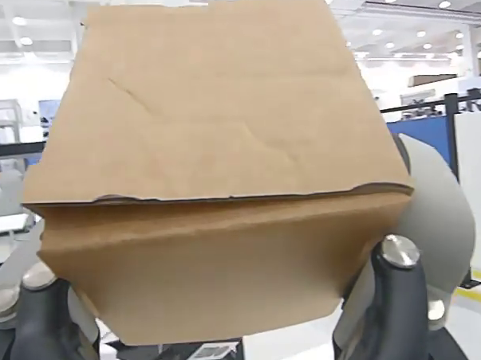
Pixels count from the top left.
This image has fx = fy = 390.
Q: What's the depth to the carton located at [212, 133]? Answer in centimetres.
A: Seen from the camera, the carton located at [212, 133] lies at a depth of 9.3cm.
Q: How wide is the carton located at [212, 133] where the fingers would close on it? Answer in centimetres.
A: The carton located at [212, 133] is roughly 8.4cm across.
